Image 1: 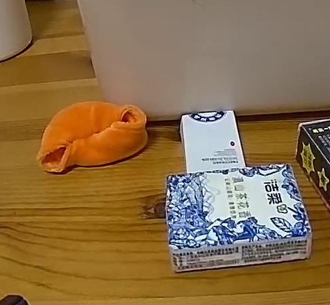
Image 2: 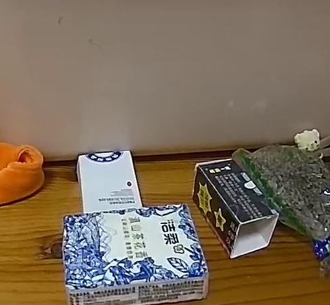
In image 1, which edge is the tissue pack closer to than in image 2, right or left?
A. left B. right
B
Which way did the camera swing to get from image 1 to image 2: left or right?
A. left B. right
B
